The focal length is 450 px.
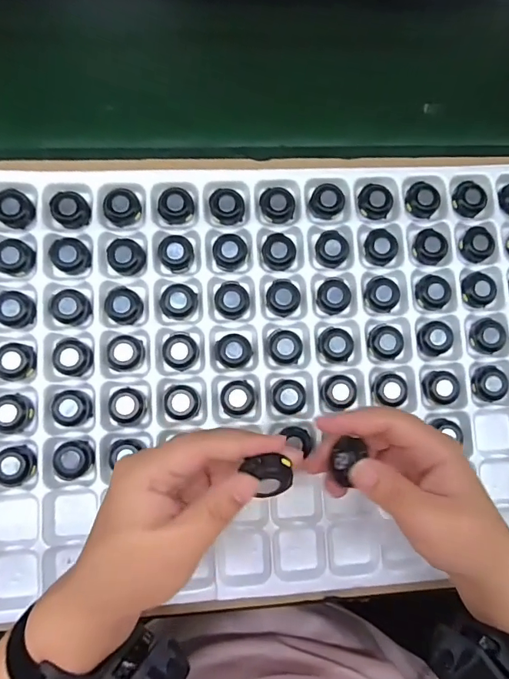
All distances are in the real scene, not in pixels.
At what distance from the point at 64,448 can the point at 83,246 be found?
0.166 m

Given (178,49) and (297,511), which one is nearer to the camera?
(297,511)

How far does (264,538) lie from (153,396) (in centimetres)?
14.6

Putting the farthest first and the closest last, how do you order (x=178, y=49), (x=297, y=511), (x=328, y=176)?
(x=178, y=49) > (x=328, y=176) > (x=297, y=511)

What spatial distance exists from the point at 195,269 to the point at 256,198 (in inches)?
3.21

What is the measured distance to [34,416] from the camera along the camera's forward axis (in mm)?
373

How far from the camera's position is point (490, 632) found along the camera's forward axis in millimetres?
268

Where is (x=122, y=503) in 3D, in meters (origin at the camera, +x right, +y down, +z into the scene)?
(-0.067, 0.084, 0.232)

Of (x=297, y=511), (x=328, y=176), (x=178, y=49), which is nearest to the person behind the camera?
(x=297, y=511)

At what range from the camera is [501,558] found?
0.833 feet

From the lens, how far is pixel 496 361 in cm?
37.8

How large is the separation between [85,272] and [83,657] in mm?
276

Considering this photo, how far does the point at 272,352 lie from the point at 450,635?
0.235m

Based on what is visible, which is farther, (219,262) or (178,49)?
(178,49)

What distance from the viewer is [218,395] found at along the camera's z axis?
373mm

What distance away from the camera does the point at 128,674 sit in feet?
0.871

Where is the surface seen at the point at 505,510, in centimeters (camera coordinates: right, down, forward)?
(21.7, 14.7, 36.9)

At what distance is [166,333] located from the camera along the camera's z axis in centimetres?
38.2

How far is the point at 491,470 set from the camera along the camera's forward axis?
14.98 inches

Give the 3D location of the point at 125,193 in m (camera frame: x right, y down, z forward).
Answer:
(-0.108, -0.123, 0.398)

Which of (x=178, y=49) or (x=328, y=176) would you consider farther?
(x=178, y=49)

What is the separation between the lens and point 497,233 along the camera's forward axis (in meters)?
0.400

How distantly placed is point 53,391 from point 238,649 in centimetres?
25.4
